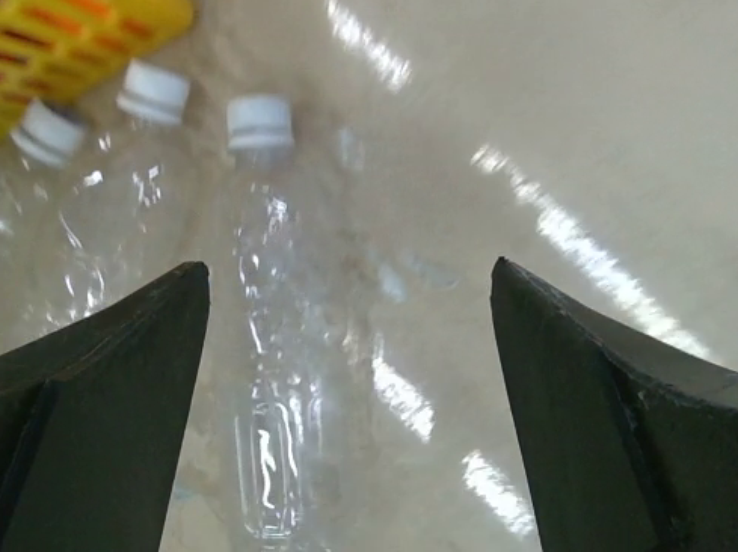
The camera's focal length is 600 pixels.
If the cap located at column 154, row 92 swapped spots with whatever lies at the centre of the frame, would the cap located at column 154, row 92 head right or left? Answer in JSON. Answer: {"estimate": "right"}
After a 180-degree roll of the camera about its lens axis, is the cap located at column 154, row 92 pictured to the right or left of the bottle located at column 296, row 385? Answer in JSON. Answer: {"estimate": "right"}
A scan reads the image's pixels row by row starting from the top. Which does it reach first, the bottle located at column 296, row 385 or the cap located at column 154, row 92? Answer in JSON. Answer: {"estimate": "the cap"}
